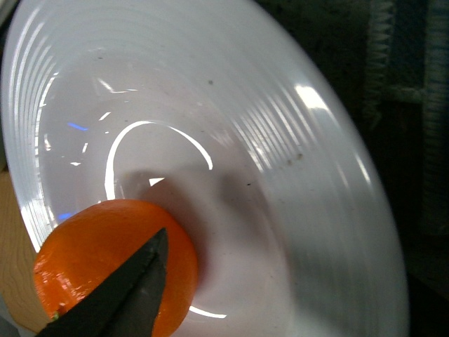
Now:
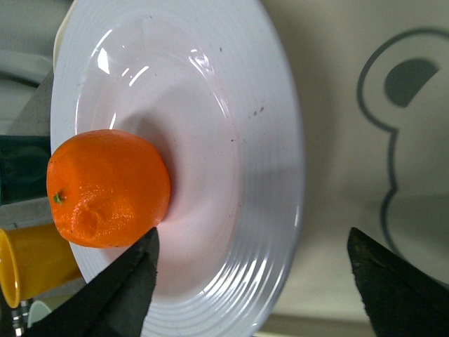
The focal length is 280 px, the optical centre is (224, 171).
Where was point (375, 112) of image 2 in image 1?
out of view
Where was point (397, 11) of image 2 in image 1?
out of view
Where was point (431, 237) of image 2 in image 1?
out of view
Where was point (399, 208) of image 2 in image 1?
out of view
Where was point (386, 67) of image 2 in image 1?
out of view
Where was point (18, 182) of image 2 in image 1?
out of view
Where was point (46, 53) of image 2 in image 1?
out of view
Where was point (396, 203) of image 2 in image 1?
out of view
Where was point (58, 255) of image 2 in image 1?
out of view
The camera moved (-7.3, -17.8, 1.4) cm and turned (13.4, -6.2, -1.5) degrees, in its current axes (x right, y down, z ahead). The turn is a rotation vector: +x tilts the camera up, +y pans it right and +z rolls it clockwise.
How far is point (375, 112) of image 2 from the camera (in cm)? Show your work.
Match in image 1: out of view, so can't triangulate
Depth by eye ~ 9.5 cm
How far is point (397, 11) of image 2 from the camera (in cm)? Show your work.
Match in image 1: out of view, so can't triangulate
Depth by eye ~ 8.7 cm
